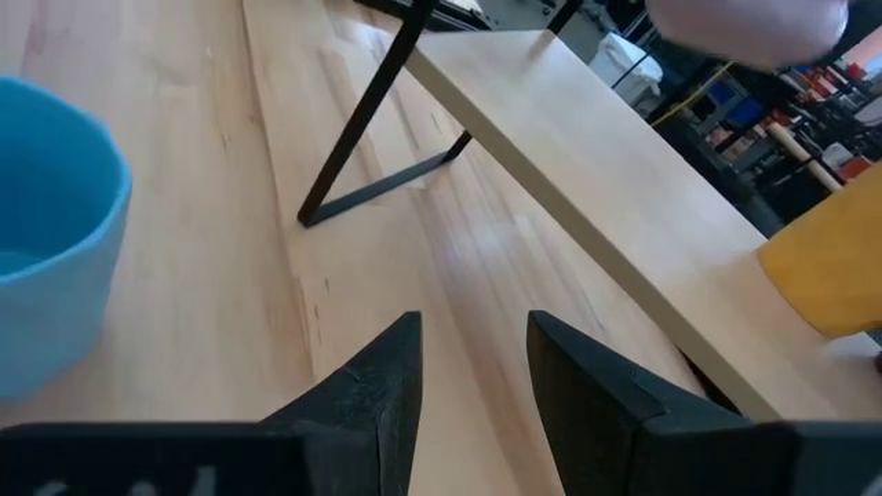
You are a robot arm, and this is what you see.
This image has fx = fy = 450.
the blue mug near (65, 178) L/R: left
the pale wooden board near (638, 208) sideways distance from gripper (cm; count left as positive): -9.7
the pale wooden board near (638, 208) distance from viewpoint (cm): 23.9
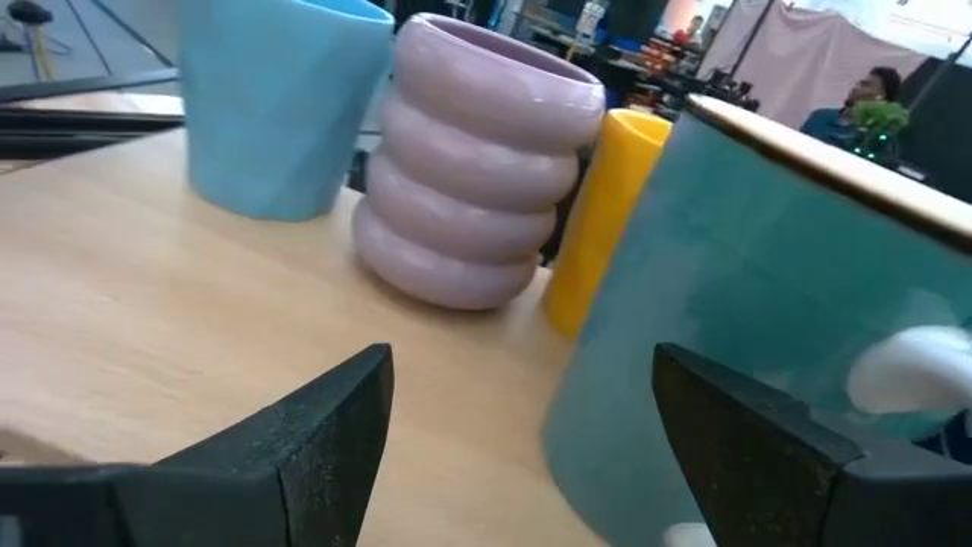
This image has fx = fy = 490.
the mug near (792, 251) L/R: right
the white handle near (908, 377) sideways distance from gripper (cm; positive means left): -6.8
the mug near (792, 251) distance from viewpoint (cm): 9.8
